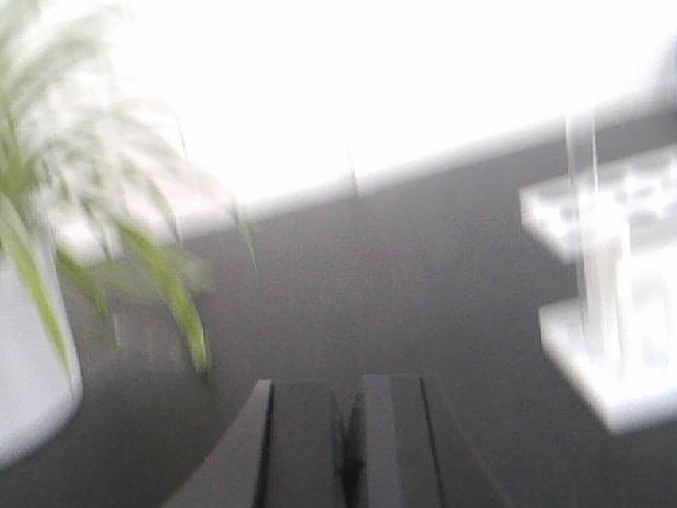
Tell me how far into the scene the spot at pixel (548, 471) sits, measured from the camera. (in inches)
Maybe 13.9 in.
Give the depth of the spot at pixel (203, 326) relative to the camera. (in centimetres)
The camera is 59.4 cm from the spot at pixel (203, 326).
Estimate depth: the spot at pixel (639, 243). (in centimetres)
That's 40.8 cm.
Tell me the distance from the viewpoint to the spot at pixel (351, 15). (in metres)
The camera is 0.852 m from the spot at pixel (351, 15).
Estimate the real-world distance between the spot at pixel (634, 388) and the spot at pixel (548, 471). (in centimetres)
I'd say 7.9 cm.
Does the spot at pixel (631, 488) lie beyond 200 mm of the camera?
yes
